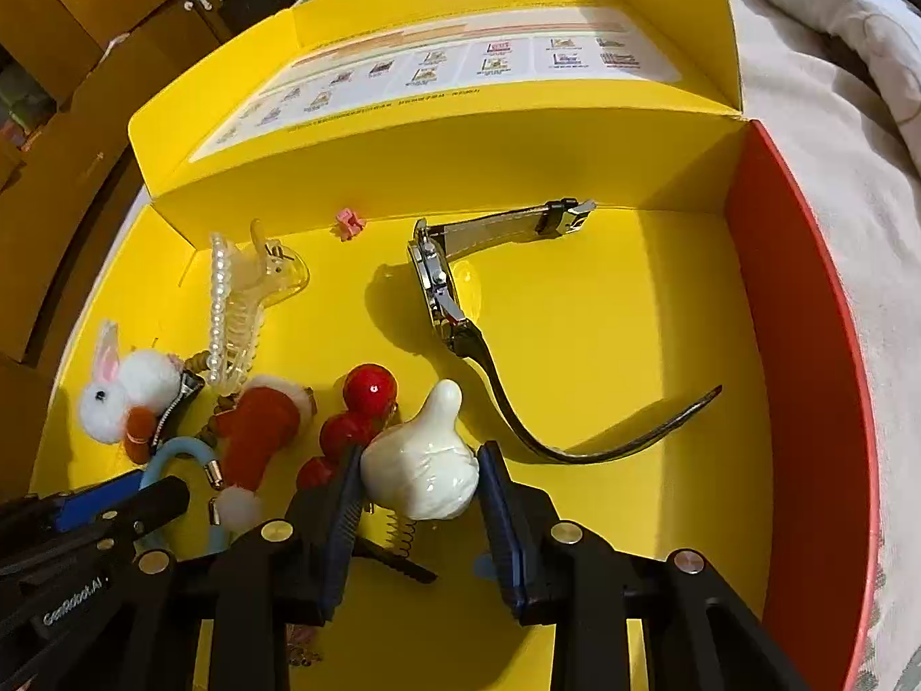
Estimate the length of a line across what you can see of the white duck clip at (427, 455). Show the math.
Actual span: about 2.7 cm
Edge pixels: (400, 425), (469, 503)
Apparent span = sqrt((469 - 400)^2 + (503 - 425)^2) = 104 px
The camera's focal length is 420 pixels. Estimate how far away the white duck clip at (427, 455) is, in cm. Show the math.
Depth = focal length * actual span / apparent span = 420 * 2.7 / 104 = 10.9 cm
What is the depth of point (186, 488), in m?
0.162
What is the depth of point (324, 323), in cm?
18.5
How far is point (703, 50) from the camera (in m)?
0.120
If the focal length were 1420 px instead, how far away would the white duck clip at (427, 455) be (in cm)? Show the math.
Depth = focal length * actual span / apparent span = 1420 * 2.7 / 104 = 36.9 cm
